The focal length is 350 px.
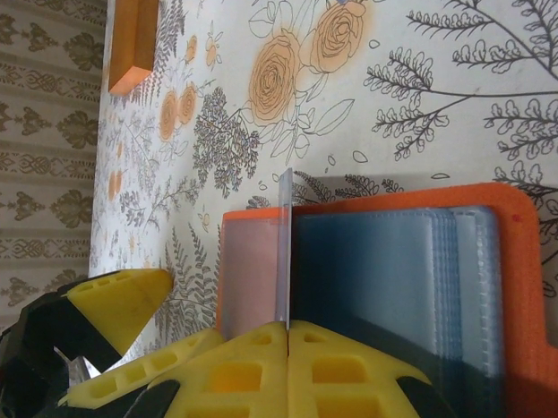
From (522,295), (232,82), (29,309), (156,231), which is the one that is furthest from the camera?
(156,231)

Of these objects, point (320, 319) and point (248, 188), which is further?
point (248, 188)

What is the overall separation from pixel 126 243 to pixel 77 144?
0.354m

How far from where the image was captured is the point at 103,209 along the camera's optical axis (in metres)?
0.485

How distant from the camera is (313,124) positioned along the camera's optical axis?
135 mm

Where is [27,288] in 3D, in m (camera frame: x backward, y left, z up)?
(-0.583, 0.420, -0.133)

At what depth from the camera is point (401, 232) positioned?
0.083m

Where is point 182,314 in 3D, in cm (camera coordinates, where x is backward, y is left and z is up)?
(-23.2, 6.4, -7.0)

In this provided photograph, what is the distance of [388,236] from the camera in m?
0.086

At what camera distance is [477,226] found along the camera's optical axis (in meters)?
0.070

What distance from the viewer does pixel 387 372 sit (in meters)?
0.064

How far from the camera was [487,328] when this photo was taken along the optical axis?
67 mm

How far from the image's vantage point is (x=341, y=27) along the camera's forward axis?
0.410 feet

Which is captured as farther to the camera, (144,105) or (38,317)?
(144,105)

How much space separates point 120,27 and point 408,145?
0.381 metres

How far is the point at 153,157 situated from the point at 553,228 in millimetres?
293

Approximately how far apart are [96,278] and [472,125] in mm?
243

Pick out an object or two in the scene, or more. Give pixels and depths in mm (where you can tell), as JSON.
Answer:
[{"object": "upright credit card", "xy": [284, 251]}, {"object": "open card holder", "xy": [522, 260], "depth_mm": 66}]
